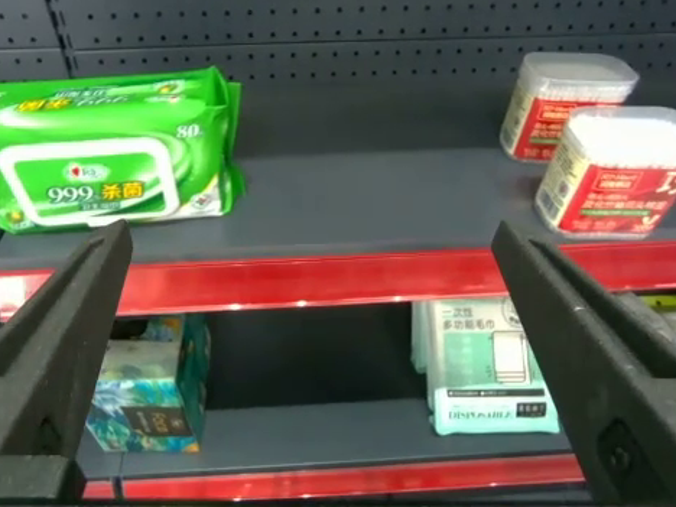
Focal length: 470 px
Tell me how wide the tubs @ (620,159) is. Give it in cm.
About 9.1cm.
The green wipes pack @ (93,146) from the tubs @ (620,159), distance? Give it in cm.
About 35.3cm.
